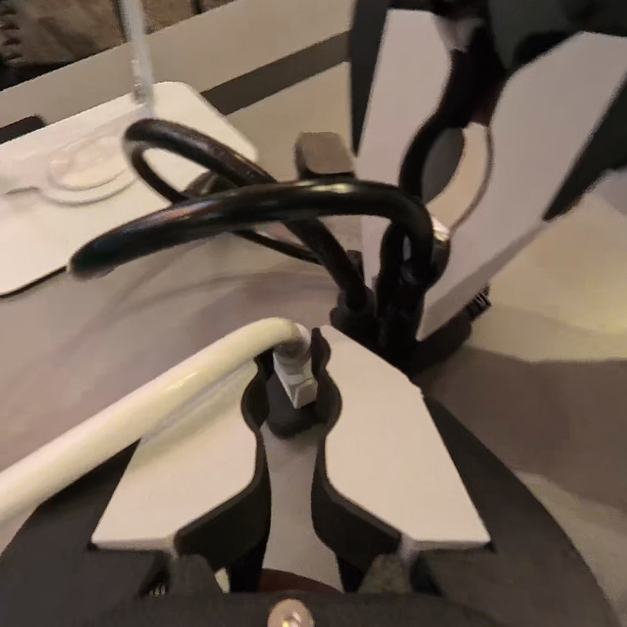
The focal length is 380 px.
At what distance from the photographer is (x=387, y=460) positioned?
0.242 feet

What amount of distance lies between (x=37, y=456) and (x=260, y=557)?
129mm

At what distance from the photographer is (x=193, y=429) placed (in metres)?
0.080

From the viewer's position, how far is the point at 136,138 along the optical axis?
12.5cm

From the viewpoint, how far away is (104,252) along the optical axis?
0.089 metres

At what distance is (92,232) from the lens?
0.271m

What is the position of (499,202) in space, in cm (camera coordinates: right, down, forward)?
(5.5, -3.2, 12.3)

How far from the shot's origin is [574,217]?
28.0 centimetres

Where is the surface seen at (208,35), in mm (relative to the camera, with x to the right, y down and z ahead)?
(-114, -288, 438)

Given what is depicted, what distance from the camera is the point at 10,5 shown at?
7.698 ft

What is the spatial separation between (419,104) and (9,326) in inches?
10.22

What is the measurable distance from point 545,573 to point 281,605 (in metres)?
0.041

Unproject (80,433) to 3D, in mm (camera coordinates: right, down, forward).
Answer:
(-45, 24, 68)

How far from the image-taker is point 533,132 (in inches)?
4.47

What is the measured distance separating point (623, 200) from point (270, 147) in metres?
0.261

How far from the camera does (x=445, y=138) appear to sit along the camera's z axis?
154 mm

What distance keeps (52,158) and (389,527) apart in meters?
0.371
